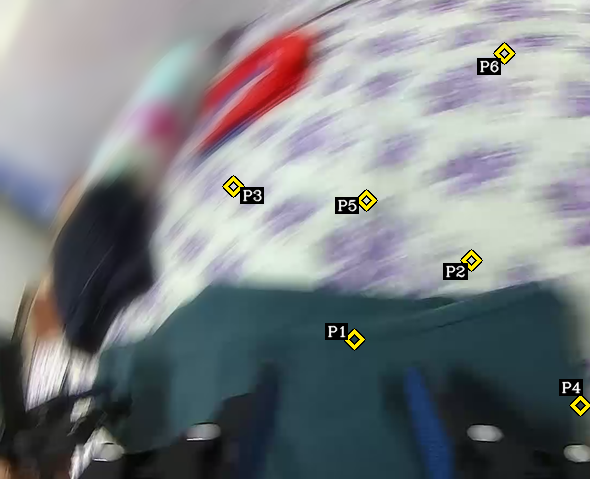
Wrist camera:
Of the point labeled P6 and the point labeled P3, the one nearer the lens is the point labeled P6.
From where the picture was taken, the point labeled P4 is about 3.7 inches away.
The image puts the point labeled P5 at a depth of 9.4 inches.
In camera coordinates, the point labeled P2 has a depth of 6.6 inches.
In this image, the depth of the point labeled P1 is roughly 7.3 inches.
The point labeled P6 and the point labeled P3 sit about 12.7 inches from each other.
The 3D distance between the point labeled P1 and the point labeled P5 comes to 4.1 inches.
